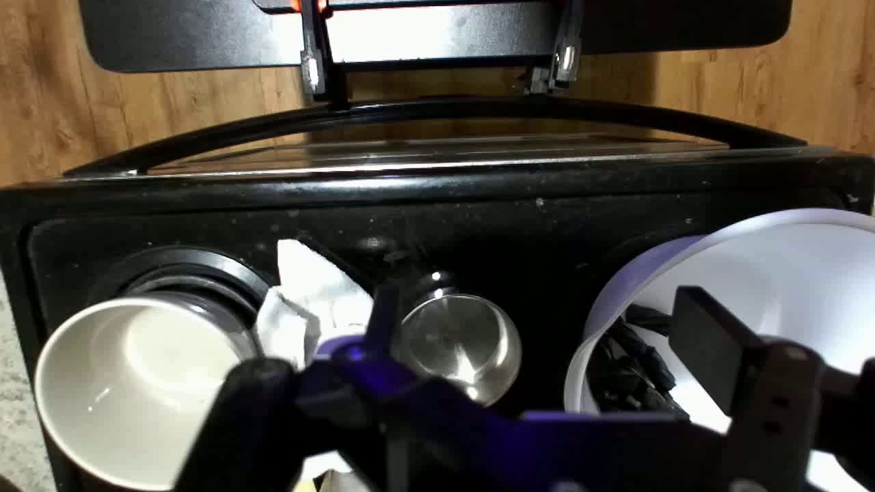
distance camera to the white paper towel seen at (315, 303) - 0.415 metres
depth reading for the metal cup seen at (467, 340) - 0.460 metres
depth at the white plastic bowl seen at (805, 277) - 0.399 metres
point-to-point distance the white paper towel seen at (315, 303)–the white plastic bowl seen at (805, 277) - 0.395 metres
